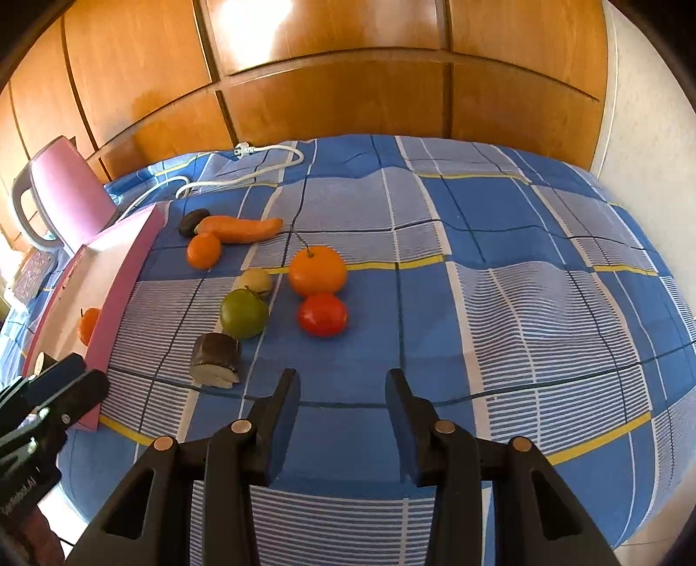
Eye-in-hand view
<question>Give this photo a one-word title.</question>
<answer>Produce</answer>
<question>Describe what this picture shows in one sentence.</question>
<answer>Black gripper jaws reach toward assorted fruits and vegetables on a blue checked cloth, with a pink kettle and a pink-edged tray on the left.</answer>
<question>Pixel (237, 106) and pixel (244, 195): which is further from the camera?</question>
<answer>pixel (237, 106)</answer>
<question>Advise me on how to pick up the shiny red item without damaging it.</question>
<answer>Grip it gently around its sides, since squeezing too hard could bruise it or split its skin.</answer>
<question>What's the depth to pixel (290, 467)? (in centimetres)</question>
<answer>11.9</answer>
<question>For this image, determine the depth of pixel (449, 146). (in centimetres)</question>
<answer>34.5</answer>
<question>Tell me which of the tomato at (322, 315) and pixel (354, 205) sits nearer to the lens.</question>
<answer>tomato at (322, 315)</answer>
